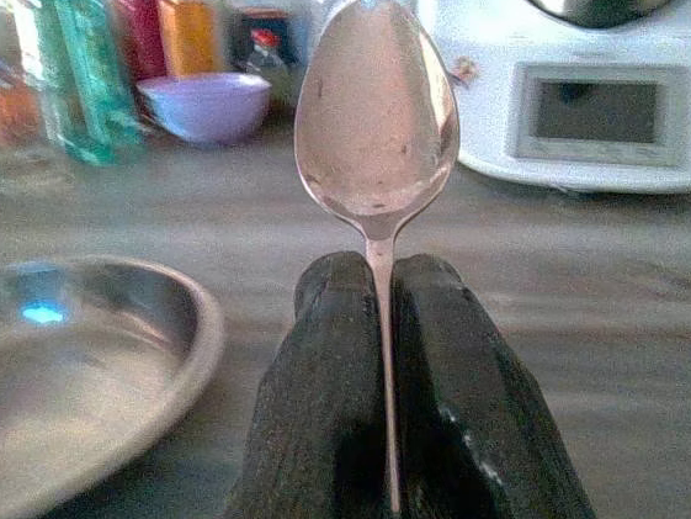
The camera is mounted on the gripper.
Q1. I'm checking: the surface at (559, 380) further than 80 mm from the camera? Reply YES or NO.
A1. YES

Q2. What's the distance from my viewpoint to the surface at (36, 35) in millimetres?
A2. 438 mm

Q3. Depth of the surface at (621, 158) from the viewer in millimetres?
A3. 365 mm

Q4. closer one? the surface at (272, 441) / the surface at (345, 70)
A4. the surface at (272, 441)

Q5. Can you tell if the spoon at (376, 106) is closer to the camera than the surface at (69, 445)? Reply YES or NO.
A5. YES

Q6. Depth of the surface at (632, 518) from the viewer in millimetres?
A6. 150 mm

